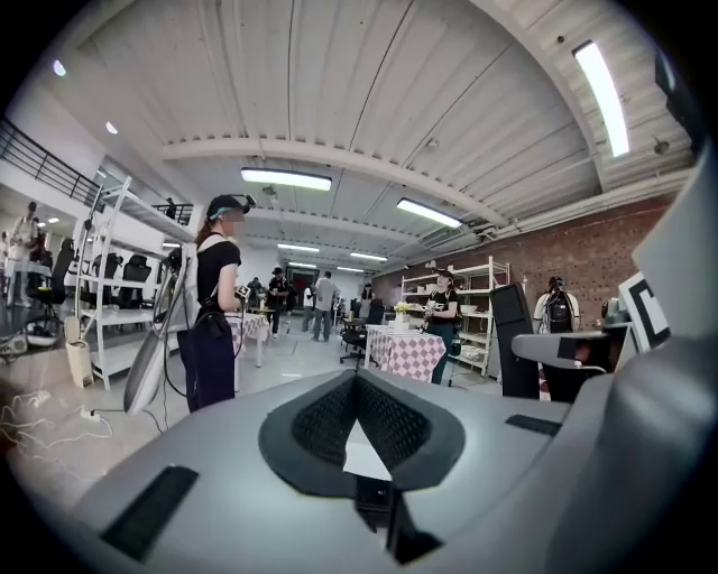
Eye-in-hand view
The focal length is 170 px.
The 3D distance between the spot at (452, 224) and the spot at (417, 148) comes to 1.4 meters.
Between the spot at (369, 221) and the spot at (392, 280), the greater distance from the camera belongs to the spot at (392, 280).
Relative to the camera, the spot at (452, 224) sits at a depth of 2.5 meters.
